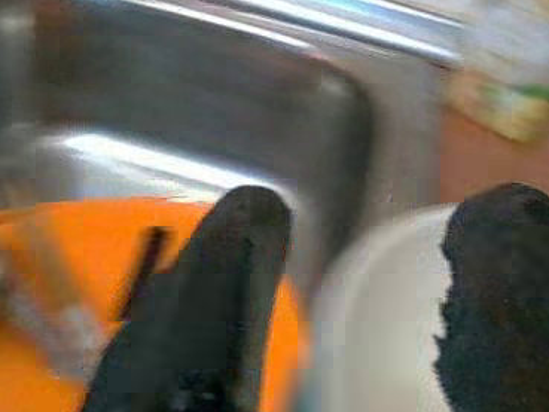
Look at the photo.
Operator: In three-dimensional space, how far apart are point (235, 222) and point (238, 327) in cm?
Robot: 2.2 centimeters
Operator: camera to point (359, 118) distance pls
Give it in cm.
Robot: 43.9 centimeters
Operator: which of point (238, 327) and point (220, 110) does the camera see from farther away
Robot: point (220, 110)
Operator: Tell me how far into the scene point (481, 145) sits, measured from the camera. Give it in cm.
Robot: 41.4 centimeters
